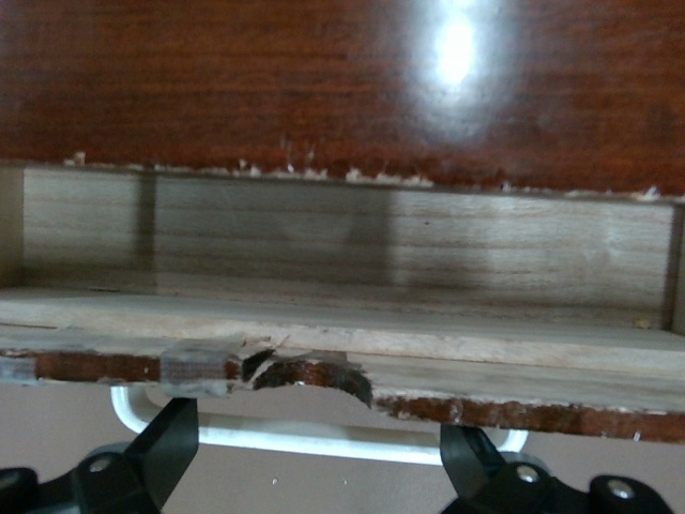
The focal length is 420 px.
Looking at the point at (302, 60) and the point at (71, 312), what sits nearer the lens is the point at (302, 60).
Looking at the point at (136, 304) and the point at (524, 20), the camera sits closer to the point at (524, 20).
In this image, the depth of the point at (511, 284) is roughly 0.18 m.
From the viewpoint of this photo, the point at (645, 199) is 0.10 m away.
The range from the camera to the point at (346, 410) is 0.31 m.
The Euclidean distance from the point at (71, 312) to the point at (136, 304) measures 0.02 m.
